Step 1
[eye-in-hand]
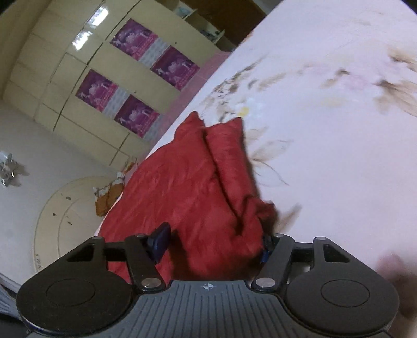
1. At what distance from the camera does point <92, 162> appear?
2.12 metres
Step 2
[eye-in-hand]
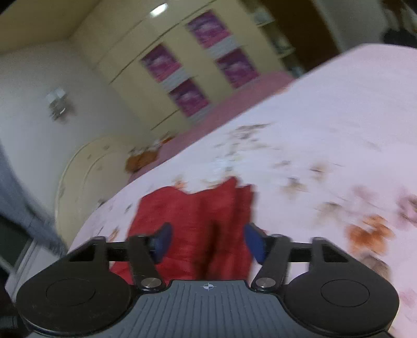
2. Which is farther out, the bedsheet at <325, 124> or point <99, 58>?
point <99, 58>
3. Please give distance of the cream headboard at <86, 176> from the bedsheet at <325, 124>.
1.74 metres
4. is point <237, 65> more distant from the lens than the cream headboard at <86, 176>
yep
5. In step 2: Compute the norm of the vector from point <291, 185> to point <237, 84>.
2.29 metres
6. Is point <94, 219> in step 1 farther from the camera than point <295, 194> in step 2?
yep
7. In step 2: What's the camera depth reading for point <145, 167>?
1.94 metres
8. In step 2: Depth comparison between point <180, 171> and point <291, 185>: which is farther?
point <180, 171>
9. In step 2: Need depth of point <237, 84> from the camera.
2.22 metres
